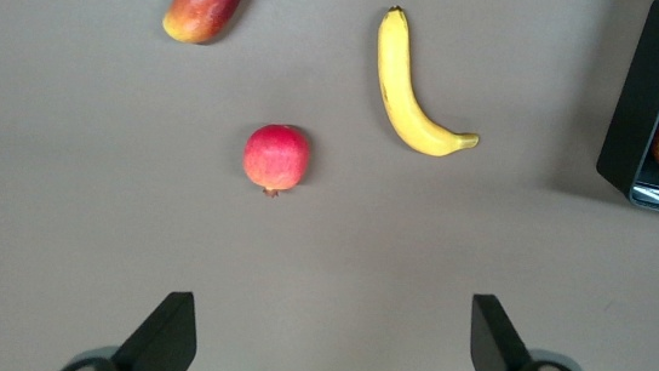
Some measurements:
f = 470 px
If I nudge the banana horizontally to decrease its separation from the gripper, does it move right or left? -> left
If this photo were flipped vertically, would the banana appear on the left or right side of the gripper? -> right
